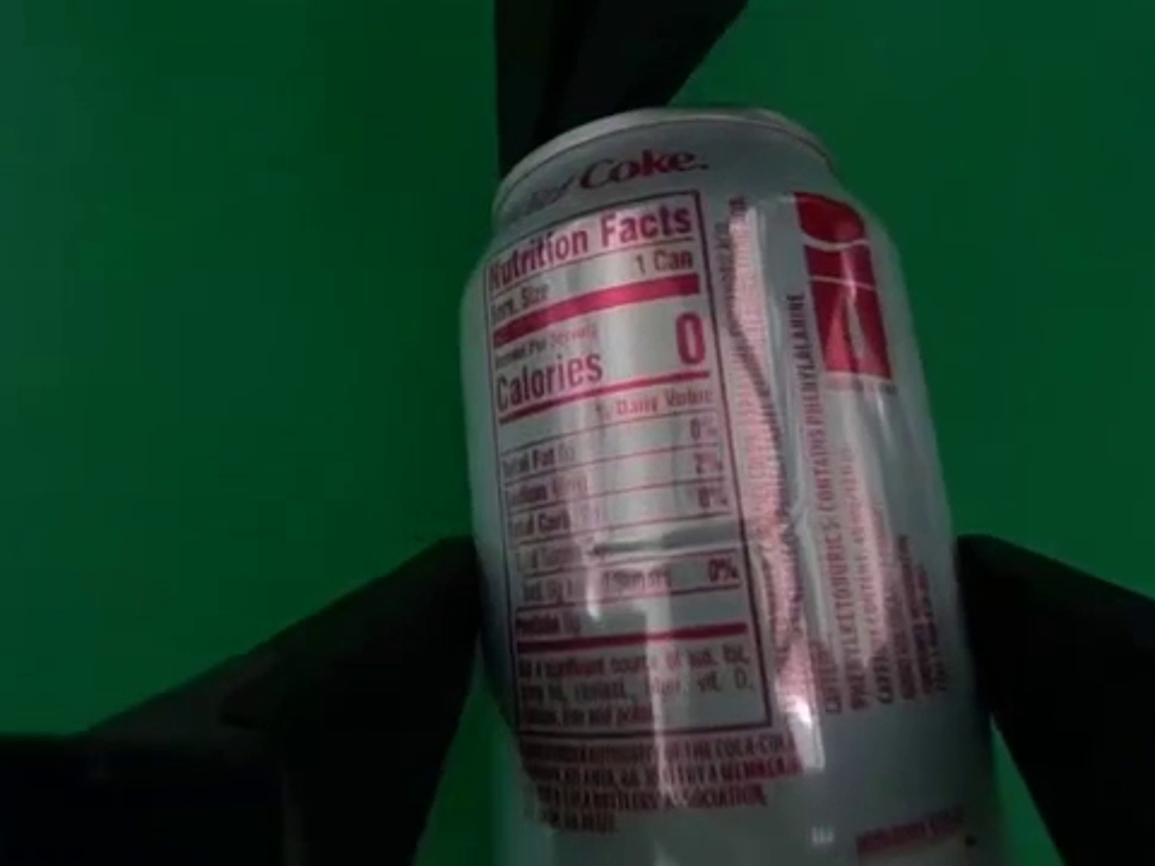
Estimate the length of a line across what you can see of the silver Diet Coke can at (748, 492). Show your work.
Physical size ≈ 5.5 cm
Opposite edges: (475, 514), (938, 477)
Apparent size = √((938 - 475)² + (514 - 477)²) = 464 px
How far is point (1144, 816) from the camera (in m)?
0.072
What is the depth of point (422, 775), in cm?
8.6
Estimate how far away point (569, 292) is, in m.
0.089
